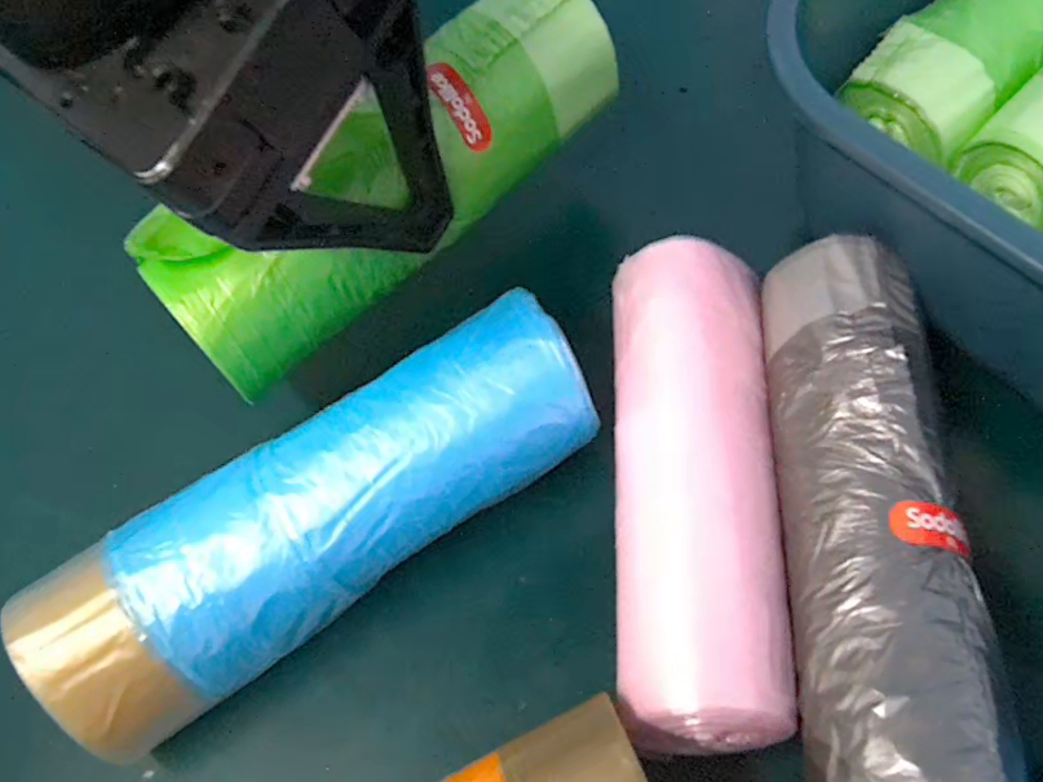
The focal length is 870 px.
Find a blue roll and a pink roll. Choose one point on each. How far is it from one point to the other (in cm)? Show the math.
Blue roll: at (334, 515), depth ≈ 22.5 cm
Pink roll: at (698, 500), depth ≈ 21.6 cm
Difference in the image plane ≈ 9.3 cm
Depth difference = 22.5 - 21.6 = 0.9 cm
Straight-line distance = √(difference in the image plane² + depth difference²) = √(9.3² + 0.9²) = 9.3 cm
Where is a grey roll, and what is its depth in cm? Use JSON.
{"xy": [883, 583], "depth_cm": 19.3}
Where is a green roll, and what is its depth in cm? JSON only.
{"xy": [524, 73], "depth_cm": 24.5}
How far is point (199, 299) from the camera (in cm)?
22.6
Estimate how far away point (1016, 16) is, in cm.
26.9
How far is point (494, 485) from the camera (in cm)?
24.3
